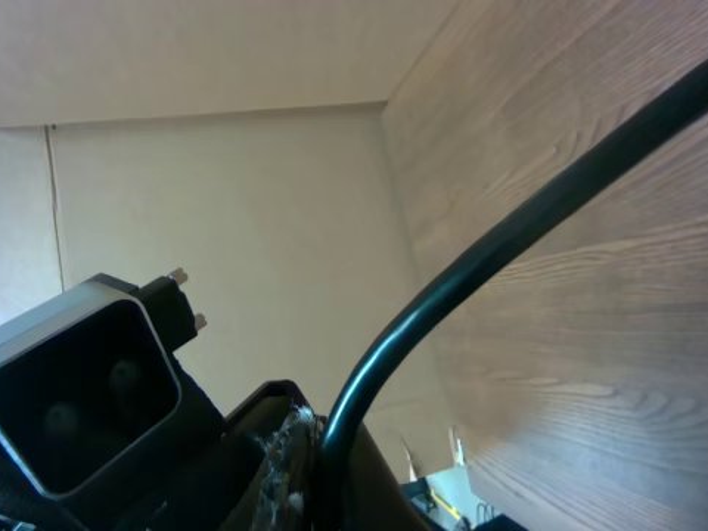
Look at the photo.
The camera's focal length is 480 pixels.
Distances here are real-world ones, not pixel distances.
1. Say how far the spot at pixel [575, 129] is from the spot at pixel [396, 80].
427 mm
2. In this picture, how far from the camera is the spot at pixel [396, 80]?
871 mm
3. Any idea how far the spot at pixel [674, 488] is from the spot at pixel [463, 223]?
440 mm
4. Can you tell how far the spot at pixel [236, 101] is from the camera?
844 mm
